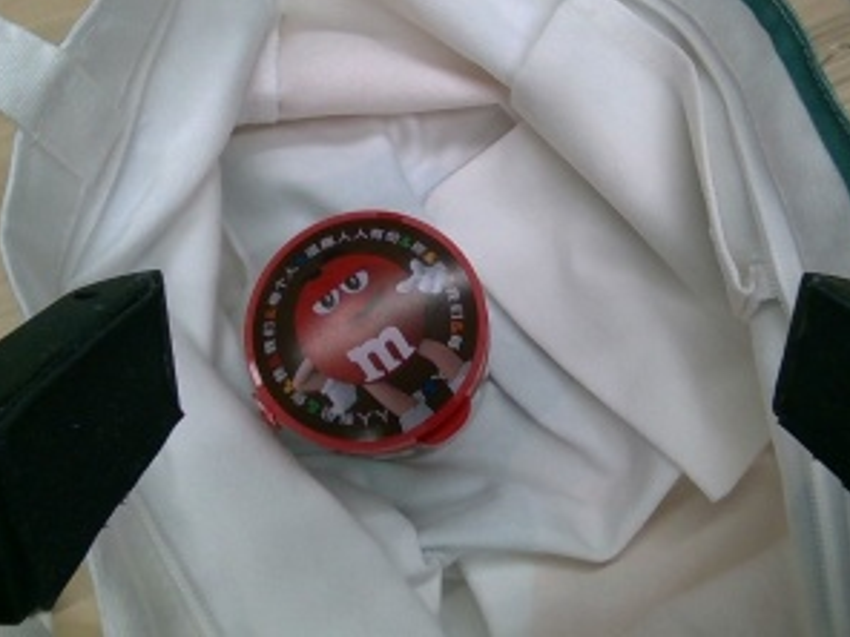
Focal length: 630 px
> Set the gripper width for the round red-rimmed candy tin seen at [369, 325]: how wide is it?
6.3 centimetres
